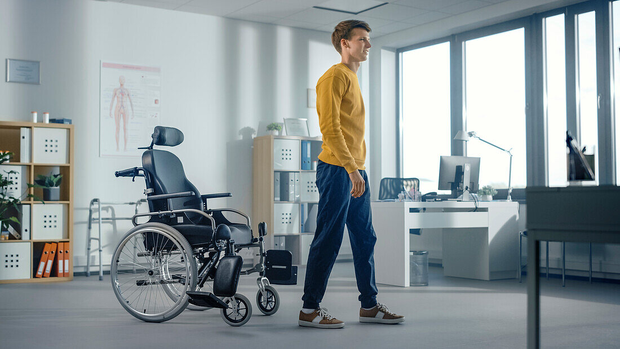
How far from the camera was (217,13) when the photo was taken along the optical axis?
6270mm

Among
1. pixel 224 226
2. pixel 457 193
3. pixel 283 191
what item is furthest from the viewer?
pixel 283 191

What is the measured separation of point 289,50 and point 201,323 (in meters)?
4.28

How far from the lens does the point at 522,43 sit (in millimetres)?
5996

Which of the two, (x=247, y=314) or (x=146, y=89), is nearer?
(x=247, y=314)

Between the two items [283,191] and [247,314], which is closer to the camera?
[247,314]

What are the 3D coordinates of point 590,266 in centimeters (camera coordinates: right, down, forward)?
(225, 74, 498)

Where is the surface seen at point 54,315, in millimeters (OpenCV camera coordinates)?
(-1422, 785, 3463)

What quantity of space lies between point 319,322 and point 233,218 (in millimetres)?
3489

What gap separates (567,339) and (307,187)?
3.94 meters

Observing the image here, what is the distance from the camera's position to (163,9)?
608 centimetres

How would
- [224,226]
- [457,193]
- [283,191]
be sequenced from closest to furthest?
[224,226], [457,193], [283,191]

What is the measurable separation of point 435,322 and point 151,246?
4.96 feet

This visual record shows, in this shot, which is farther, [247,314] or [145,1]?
[145,1]

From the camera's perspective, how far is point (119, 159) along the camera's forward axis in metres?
5.77

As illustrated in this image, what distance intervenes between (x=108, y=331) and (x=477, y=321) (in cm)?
187

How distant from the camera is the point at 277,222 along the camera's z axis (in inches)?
248

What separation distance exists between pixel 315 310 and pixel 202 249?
67 cm

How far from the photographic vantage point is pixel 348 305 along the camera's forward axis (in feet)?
12.4

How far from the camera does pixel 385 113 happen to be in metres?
7.34

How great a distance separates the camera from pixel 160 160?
3.49m

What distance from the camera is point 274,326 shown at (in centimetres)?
307

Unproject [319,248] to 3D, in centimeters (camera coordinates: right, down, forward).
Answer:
(5, 35, 292)
